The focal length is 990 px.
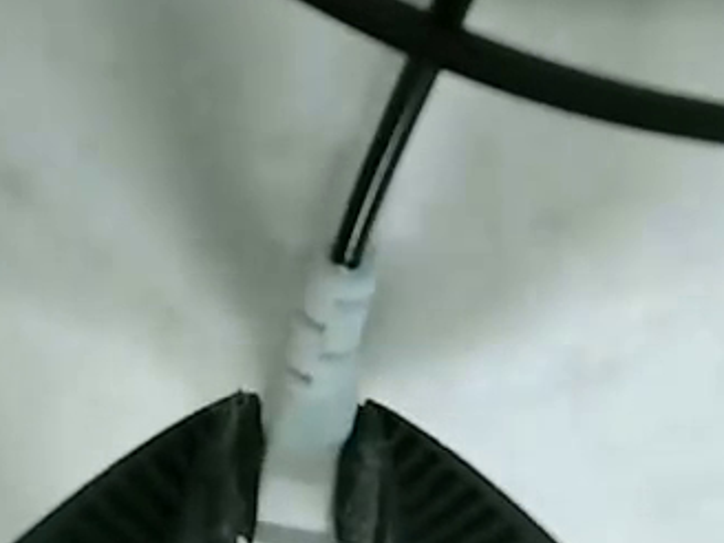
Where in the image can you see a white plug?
(323, 332)

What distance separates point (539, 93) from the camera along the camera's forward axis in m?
0.09

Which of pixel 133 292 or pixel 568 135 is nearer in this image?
pixel 568 135

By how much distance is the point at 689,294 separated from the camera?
0.10 m

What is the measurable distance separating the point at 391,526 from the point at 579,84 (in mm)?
50

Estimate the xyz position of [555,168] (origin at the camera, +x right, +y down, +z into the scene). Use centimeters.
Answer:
(1.9, -1.0, 9.8)

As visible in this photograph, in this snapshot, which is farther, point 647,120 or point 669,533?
point 669,533

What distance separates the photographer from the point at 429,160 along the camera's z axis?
101 millimetres

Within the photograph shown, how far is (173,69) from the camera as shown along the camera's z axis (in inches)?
3.97

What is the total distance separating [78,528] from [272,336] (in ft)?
0.11

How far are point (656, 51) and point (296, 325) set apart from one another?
5.1 centimetres

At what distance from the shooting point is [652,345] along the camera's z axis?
11.0 cm

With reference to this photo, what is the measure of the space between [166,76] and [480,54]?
0.03 m

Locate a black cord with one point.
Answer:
(394,144)

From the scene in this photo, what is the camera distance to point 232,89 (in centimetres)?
10.1

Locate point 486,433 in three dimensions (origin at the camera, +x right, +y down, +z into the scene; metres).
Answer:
(0.016, 0.021, 0.126)

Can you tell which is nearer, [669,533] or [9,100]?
[9,100]

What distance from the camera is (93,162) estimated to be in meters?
0.11

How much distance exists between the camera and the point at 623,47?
0.09 meters
